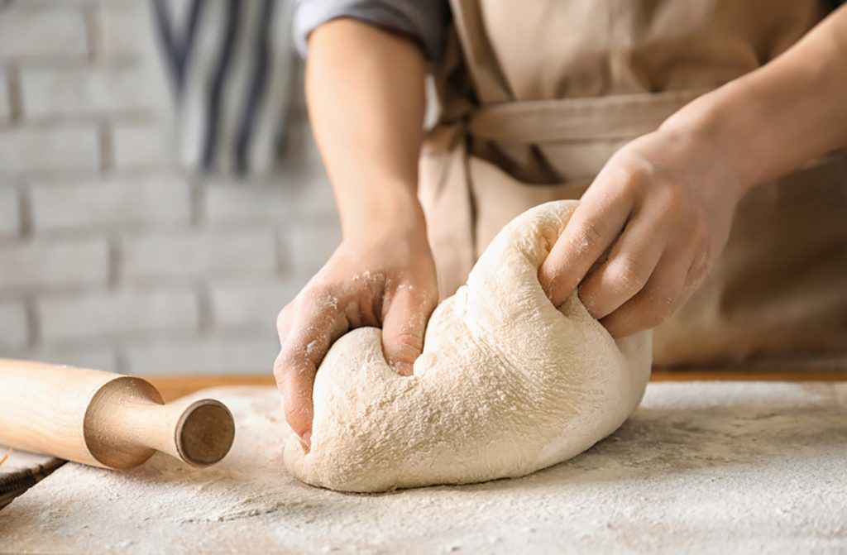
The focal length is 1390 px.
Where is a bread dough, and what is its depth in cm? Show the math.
Location: (474, 381)
Edges: (289, 467), (647, 333)
Size in the image = sqrt((647 - 289)**2 + (467 - 333)**2) = 382 px
Real size ~ 23.0 cm
Distance = focal length * real size / size in the image = 1390 * 23.0 / 382 = 83.7 cm
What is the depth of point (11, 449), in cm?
91.1
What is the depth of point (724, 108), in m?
0.907
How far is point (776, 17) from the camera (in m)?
1.041
